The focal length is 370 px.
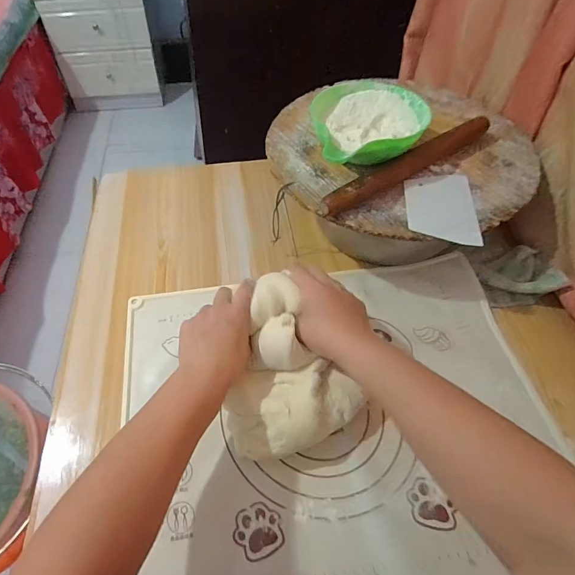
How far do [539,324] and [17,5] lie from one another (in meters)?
1.961

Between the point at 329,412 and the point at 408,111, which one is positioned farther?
the point at 408,111

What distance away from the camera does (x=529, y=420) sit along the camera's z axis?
46.9 centimetres

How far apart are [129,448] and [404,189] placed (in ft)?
1.441

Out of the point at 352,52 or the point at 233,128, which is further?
the point at 233,128

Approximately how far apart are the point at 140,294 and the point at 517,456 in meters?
0.474

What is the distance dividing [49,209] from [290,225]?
4.012 feet

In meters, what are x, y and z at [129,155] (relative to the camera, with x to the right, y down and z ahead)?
(-0.736, -0.605, 1.611)

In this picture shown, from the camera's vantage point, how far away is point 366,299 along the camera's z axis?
55.9 cm

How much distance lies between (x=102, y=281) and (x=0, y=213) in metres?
0.907

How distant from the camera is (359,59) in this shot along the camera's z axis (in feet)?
3.062

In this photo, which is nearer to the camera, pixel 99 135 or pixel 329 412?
pixel 329 412

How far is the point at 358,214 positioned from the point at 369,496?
32.0 cm

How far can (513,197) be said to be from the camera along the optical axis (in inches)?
19.93

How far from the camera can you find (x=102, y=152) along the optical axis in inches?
63.60

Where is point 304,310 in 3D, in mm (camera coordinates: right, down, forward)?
(14, 26, 411)

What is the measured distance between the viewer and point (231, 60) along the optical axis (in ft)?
3.081

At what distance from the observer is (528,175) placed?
53.6 centimetres

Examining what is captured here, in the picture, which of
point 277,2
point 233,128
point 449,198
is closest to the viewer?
point 449,198

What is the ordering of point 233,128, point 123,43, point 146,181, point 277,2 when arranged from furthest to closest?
point 123,43, point 233,128, point 277,2, point 146,181

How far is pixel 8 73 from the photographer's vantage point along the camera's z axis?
121.1cm

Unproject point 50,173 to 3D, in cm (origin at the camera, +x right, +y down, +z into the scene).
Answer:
(-104.6, -50.0, 148.5)

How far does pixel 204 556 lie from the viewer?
1.142ft
